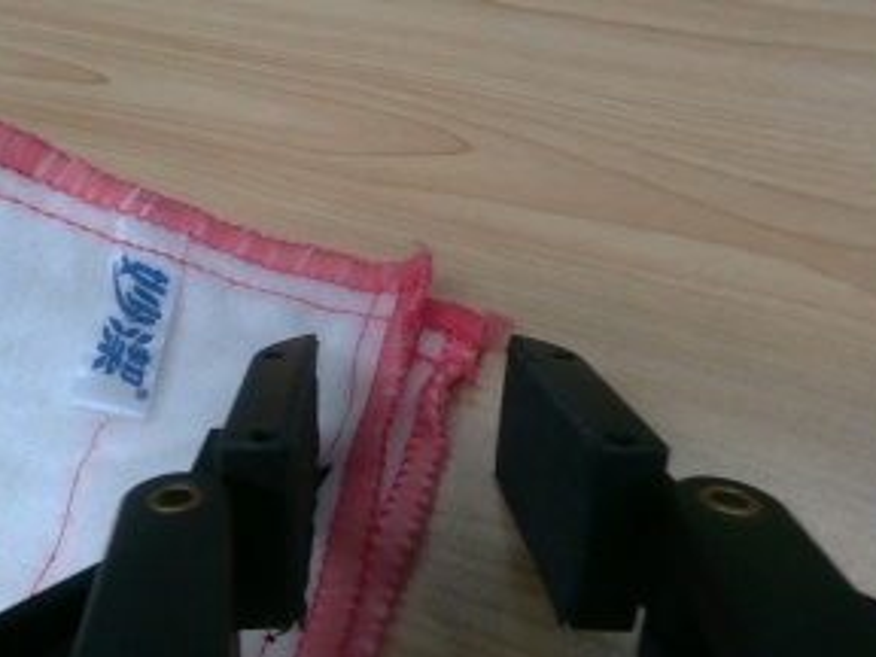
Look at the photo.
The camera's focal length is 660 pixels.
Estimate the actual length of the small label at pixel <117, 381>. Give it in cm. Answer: ~2.5 cm
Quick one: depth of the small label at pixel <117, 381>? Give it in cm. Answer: ~10.1 cm
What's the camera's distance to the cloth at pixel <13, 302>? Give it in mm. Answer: ~118 mm
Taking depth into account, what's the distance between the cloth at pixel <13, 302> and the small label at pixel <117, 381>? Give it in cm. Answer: ~3.3 cm
